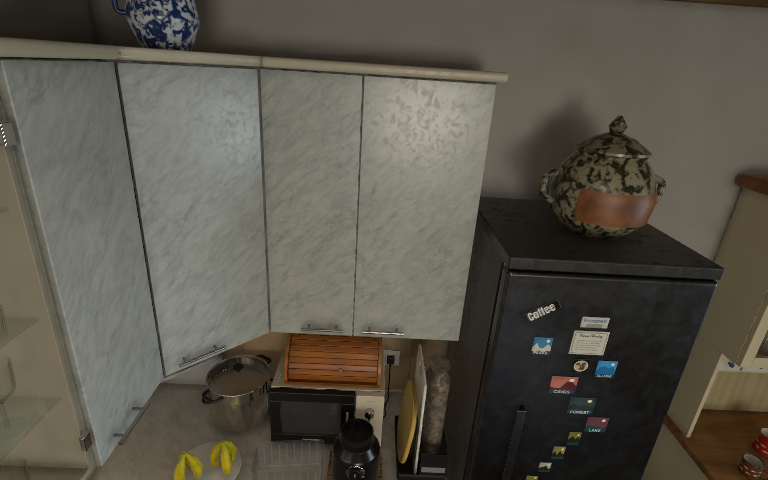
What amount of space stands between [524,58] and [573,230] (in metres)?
0.66

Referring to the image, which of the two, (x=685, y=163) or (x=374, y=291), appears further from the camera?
(x=685, y=163)

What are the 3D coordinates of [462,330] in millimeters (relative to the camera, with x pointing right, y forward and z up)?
(308, 1691, -355)

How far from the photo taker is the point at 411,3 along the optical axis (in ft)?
4.88

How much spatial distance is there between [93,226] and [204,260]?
381 mm

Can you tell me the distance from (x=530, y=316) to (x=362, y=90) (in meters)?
0.82

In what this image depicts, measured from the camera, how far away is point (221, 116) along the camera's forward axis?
121.3 centimetres

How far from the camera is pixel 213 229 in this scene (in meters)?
1.30

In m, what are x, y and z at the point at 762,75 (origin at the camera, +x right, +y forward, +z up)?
(1.391, 1.586, 0.605)

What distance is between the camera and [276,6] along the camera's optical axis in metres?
1.49

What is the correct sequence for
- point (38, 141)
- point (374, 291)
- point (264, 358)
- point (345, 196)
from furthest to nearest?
point (264, 358) → point (374, 291) → point (345, 196) → point (38, 141)

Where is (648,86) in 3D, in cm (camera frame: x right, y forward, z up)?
(97.9, 159.7, 56.8)

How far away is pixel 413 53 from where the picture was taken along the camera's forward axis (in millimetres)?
1548

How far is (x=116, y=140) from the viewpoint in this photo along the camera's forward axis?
1020 millimetres

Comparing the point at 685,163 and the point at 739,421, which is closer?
the point at 685,163

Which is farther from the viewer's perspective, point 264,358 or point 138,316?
point 264,358

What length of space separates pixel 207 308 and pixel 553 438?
1193 millimetres

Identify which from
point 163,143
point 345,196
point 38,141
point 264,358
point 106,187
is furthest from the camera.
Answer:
point 264,358

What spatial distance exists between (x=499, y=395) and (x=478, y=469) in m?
0.32

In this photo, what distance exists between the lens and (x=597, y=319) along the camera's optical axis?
123.2 centimetres

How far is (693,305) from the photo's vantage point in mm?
1224

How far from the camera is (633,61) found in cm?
156.4

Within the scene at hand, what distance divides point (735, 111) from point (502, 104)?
88.7 cm
